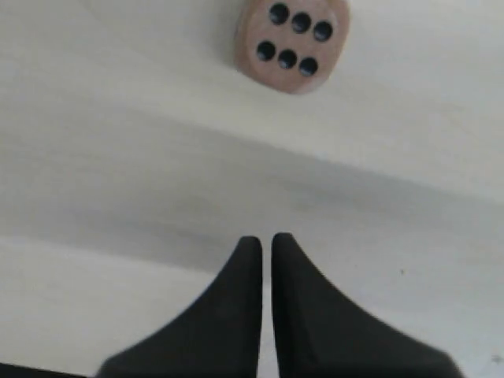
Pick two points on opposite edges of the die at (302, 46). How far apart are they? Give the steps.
Actual span ≈ 3.0 cm
Opposite edges: (235, 46), (342, 46)
Apparent span = 342 - 235 = 107 px
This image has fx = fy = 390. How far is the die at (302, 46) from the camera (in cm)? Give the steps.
Depth = focal length * actual span / apparent span = 390 * 3.0 / 107 = 10.9 cm
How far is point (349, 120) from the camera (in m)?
0.145
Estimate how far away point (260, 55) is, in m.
0.109
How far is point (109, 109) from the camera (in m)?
0.139
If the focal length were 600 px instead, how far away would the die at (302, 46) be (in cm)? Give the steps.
Depth = focal length * actual span / apparent span = 600 * 3.0 / 107 = 16.8 cm
